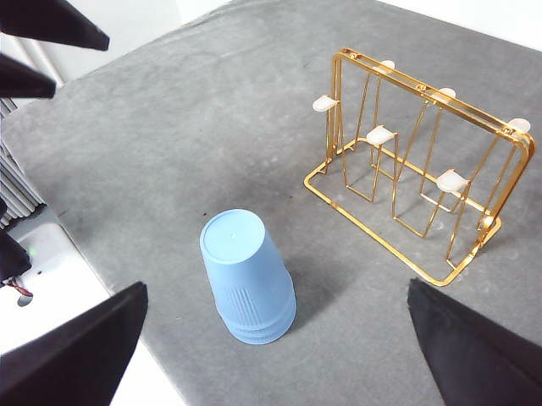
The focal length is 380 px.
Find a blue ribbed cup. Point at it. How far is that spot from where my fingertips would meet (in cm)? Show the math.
Where the fingertips would meet: pixel (280, 293), depth: about 12.3 cm
Blue ribbed cup: pixel (247, 274), depth: about 32.9 cm
Ahead = object depth - fingertip depth = 32.9 - 12.3 = 20.6 cm
Right of the fingertips: about -2.7 cm
Down from the fingertips: about 3.3 cm
Straight-line distance = sqrt(ahead^2 + right^2 + down^2) = sqrt(20.6^2 + (-2.7)^2 + 3.3^2) = 21.0 cm
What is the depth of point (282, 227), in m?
0.501
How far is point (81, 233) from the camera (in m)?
0.532
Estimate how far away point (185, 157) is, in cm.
60.6
